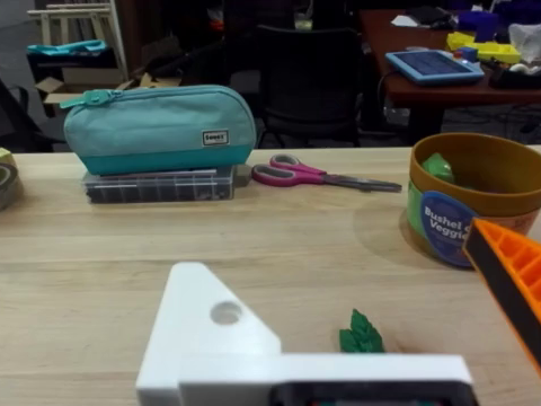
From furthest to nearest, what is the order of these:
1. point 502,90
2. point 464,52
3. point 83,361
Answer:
point 464,52 > point 502,90 > point 83,361

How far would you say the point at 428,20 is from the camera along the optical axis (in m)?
2.15

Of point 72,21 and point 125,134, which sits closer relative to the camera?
point 125,134

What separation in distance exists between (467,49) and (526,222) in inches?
50.84

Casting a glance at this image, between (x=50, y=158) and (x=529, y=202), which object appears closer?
(x=529, y=202)

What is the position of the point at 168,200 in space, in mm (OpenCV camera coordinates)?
(-134, -4, 543)

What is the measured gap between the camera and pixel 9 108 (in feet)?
3.77

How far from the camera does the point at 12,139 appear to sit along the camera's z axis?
118.9 centimetres

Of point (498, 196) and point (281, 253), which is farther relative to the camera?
point (281, 253)

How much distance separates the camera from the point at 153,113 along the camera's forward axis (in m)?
0.52

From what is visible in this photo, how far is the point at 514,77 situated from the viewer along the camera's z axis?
48.55 inches

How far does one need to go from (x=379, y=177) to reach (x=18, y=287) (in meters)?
0.46

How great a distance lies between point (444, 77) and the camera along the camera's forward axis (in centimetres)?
125.9

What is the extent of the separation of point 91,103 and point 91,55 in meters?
3.01

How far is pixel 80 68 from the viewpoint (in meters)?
3.12

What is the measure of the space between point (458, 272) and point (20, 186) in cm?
56.1

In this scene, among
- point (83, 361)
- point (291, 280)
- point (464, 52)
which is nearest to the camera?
point (83, 361)

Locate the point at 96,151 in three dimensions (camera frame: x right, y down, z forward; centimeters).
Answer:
(-21.9, -6.4, 52.0)

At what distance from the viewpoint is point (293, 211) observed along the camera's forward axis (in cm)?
51.8

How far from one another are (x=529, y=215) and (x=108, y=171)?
484 millimetres

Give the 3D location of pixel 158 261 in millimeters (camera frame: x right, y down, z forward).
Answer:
(-120, 62, 442)

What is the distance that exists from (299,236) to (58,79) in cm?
336.2

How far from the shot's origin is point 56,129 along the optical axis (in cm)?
278.5
